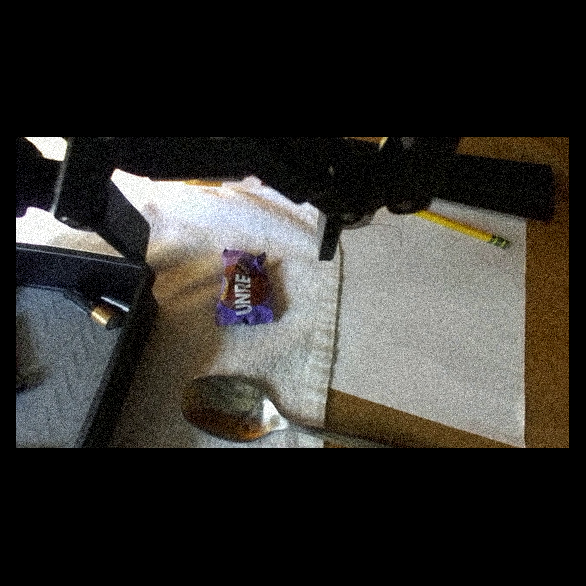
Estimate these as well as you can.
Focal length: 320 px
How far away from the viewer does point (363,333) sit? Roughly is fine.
10 in
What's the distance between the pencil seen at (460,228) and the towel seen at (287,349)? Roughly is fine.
7 in
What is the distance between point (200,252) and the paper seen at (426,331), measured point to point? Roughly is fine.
8 in
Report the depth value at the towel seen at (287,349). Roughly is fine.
9 in
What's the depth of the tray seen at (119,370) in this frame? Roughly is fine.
7 in
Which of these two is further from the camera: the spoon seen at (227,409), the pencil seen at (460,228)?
The pencil
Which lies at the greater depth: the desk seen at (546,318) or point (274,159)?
The desk seen at (546,318)
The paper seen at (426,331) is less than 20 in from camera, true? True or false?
True
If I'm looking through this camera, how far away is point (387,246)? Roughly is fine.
11 in
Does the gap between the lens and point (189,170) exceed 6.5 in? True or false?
False
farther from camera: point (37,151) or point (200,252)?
Point (200,252)
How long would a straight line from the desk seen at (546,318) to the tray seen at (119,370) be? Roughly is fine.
12 in
